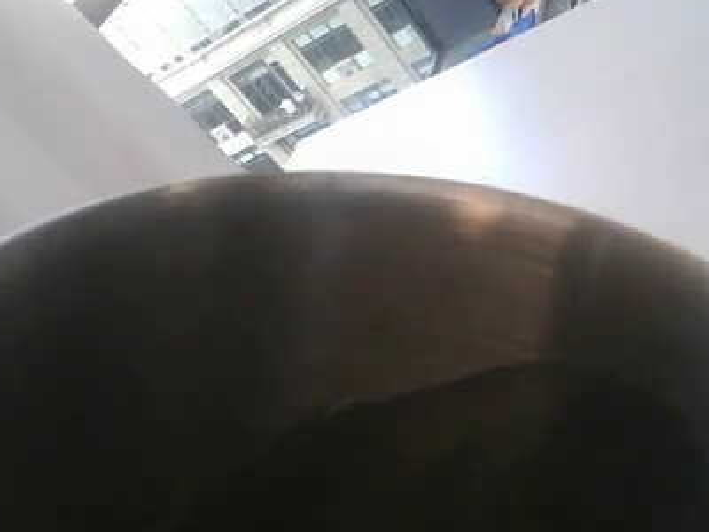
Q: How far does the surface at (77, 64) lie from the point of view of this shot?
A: 641 mm
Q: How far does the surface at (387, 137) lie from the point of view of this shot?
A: 664 mm
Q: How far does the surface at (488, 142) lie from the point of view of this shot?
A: 559 mm
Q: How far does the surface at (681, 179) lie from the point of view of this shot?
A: 419 mm
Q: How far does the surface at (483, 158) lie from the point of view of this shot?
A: 550 mm
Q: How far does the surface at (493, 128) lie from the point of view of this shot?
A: 568 mm
